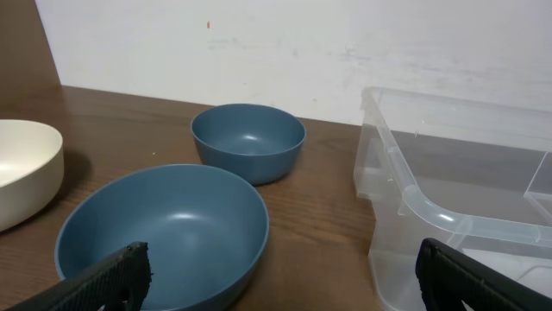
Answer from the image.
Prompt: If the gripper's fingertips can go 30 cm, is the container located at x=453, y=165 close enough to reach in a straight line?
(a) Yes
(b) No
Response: (b)

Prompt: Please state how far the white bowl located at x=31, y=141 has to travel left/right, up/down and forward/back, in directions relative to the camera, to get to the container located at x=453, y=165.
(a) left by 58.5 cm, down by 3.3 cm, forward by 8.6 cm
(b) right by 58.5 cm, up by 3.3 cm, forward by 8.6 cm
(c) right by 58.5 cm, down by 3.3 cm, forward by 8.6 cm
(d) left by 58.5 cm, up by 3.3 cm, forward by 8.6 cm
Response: (c)

